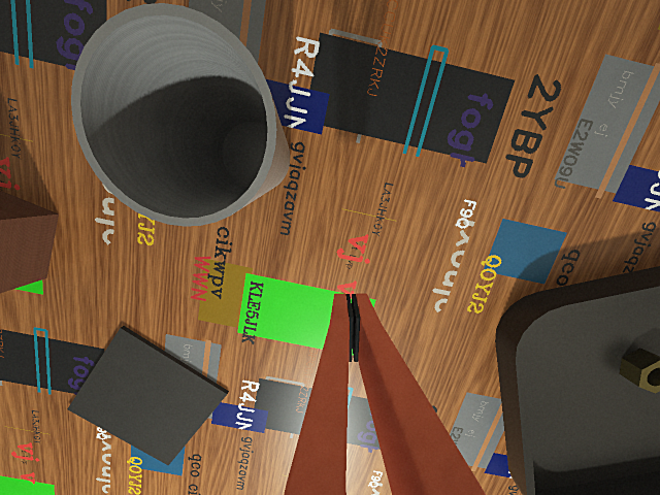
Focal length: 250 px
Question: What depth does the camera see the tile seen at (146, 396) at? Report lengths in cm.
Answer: 21.2cm

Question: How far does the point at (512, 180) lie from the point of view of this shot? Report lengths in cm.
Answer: 17.1cm

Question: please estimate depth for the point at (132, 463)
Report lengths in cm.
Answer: 23.4cm

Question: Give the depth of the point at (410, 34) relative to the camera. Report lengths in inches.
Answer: 6.0in

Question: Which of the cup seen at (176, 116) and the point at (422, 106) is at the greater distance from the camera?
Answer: the point at (422, 106)

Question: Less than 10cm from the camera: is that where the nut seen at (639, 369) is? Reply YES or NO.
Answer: NO

